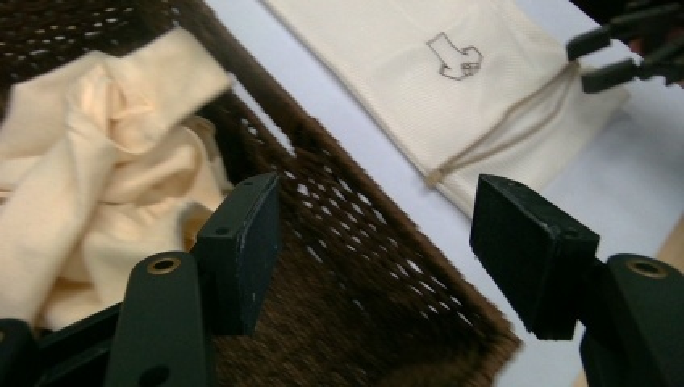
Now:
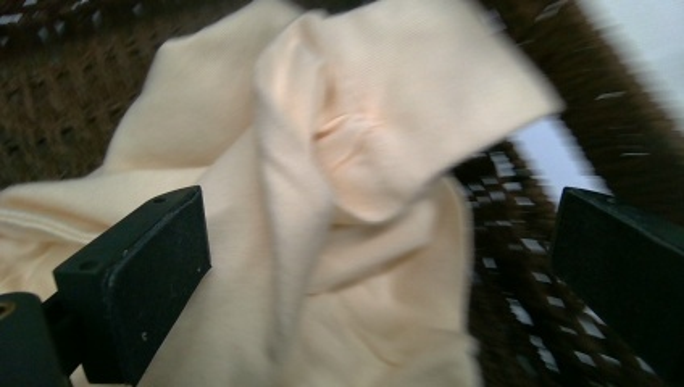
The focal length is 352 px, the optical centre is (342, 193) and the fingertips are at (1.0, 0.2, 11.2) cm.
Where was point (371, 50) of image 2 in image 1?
[144, 71]
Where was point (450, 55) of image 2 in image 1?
[185, 66]
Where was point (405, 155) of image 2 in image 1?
[158, 119]
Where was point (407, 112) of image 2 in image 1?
[164, 100]
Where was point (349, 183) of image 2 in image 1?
[129, 139]
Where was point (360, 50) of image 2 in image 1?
[137, 72]
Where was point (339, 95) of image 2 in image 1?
[127, 98]
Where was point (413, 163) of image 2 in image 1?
[161, 122]
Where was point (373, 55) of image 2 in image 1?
[145, 74]
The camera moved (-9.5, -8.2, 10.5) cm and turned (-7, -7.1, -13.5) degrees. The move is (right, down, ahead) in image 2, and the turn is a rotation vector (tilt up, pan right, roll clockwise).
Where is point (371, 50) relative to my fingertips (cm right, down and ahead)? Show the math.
In image 1: (144, 71)
Lens distortion: small
Corrected for the turn = (144, 71) rotated by (7, 7.1, 13.5) degrees = (226, -10)
Disparity in x = 226 - 371 = -145 px
Pixels from centre = 226 - 342 = -116 px
Depth = (focal length * move right - pixels from centre * move ahead) / disparity = (352 * (-9.5) - (-116) * 10.5) / (-145) = (-3344 - (-1218)) / (-145) = -2126 / (-145) = 14.7 cm
Right of the camera = (x - centre x) * depth / focal length = (371 - 342) * 14.7 / 352 = 1.2 cm
Down from the camera = (y - centre y) * depth / focal length = (50 - 193) * 14.7 / 352 = -6.0 cm
From the fingertips = (right, down, depth) - fingertips = (1.2, -6.0, 14.7) - (1.0, 0.2, 11.2) = (0.2, -6.2, 3.5) cm
Between the fingers? no
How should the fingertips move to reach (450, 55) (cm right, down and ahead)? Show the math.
In image 1: (185, 66)
Lens distortion: small
Corrected for the turn = (185, 66) rotated by (7, 7.1, 13.5) degrees = (266, -8)
Disparity in x = 266 - 450 = -184 px
Pixels from centre = 266 - 342 = -76 px
Depth = (focal length * move right - pixels from centre * move ahead) / disparity = (352 * (-9.5) - (-76) * 10.5) / (-184) = (-3344 - (-798)) / (-184) = -2546 / (-184) = 13.8 cm
Right of the camera = (x - centre x) * depth / focal length = (450 - 342) * 13.8 / 352 = 4.2 cm
Down from the camera = (y - centre y) * depth / focal length = (55 - 193) * 13.8 / 352 = -5.4 cm
From the fingertips = (right, down, depth) - fingertips = (4.2, -5.4, 13.8) - (1.0, 0.2, 11.2) = (3.2, -5.6, 2.6) cm
Between the fingers? no
